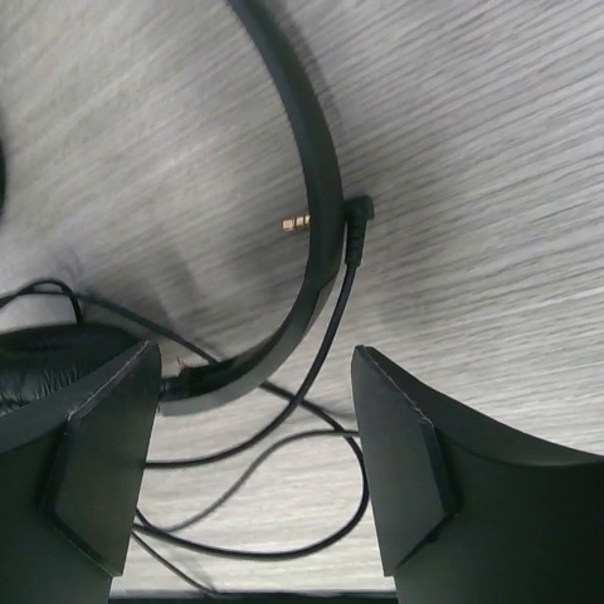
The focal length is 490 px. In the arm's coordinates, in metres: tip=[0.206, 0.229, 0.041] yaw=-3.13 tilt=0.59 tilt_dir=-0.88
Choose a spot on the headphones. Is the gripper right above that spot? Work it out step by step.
Headphones: at (11, 370)
Spot straight below the gripper: (254, 360)
Gap right in the picture ≈ -0.077 m
Gap up in the picture ≈ -0.009 m
Picture right, in the arm's axes = (cos(yaw), sin(yaw)) = (cos(-3.13), sin(-3.13)) = (-1.000, -0.012)
Picture up, in the arm's axes = (-sin(yaw), cos(yaw)) = (0.012, -1.000)
Move = gap right * picture right + gap up * picture up = -0.077 * (-1.000, -0.012) + (-0.009) * (0.012, -1.000) = (0.077, 0.010) m
Goal = tip + move = (0.206, 0.229) + (0.077, 0.010) = (0.283, 0.239) m
Distance to move = sqrt(0.077^2 + 0.010^2) = 0.078 m
Lined up (within 0.02 m)? 0.078 >= 0.02, so no
